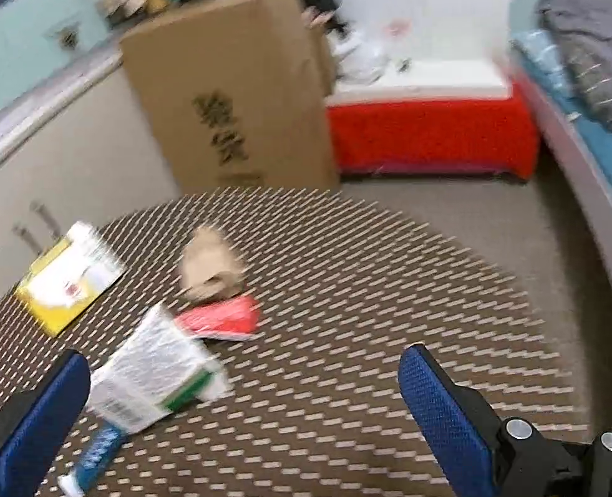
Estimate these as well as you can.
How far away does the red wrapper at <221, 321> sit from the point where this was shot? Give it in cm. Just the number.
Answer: 26
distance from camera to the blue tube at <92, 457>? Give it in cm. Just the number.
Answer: 19
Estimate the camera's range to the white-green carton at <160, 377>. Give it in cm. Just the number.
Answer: 20
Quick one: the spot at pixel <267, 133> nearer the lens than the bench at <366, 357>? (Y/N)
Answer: N
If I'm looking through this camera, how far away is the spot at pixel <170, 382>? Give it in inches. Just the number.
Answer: 8
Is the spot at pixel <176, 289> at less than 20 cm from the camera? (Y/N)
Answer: N
